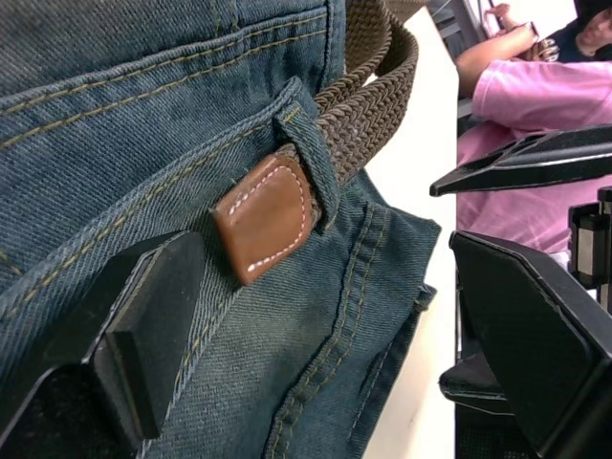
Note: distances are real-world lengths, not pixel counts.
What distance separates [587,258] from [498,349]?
84mm

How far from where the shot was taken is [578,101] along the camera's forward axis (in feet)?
2.298

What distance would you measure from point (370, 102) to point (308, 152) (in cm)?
3.7

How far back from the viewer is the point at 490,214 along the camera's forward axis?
728 millimetres

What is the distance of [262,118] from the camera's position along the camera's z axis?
10.9 cm

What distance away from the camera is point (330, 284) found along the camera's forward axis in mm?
153

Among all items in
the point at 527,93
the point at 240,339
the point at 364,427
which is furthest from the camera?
the point at 527,93

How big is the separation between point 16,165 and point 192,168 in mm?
37

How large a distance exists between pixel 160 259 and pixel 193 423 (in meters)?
0.048

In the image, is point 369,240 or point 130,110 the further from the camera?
point 369,240

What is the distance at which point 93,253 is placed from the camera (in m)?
0.079

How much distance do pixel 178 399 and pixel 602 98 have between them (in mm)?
875

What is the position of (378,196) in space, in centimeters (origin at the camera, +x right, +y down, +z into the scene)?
(3.7, -1.7, 19.1)

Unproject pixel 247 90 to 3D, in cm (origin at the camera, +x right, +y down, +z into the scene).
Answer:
(-1.8, -4.3, 11.6)

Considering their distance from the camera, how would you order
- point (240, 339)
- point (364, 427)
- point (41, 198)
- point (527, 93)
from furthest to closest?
point (527, 93)
point (364, 427)
point (240, 339)
point (41, 198)

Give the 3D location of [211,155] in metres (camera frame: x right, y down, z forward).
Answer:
(-0.025, -0.020, 0.100)

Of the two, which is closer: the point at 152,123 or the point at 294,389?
the point at 152,123

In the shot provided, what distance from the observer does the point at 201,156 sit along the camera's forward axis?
3.87 inches

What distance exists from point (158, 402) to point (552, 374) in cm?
7.1

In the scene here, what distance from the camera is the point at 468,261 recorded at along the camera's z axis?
94mm

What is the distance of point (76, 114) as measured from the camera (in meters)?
0.080

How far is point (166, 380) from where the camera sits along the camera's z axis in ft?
0.244

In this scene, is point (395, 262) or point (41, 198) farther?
point (395, 262)
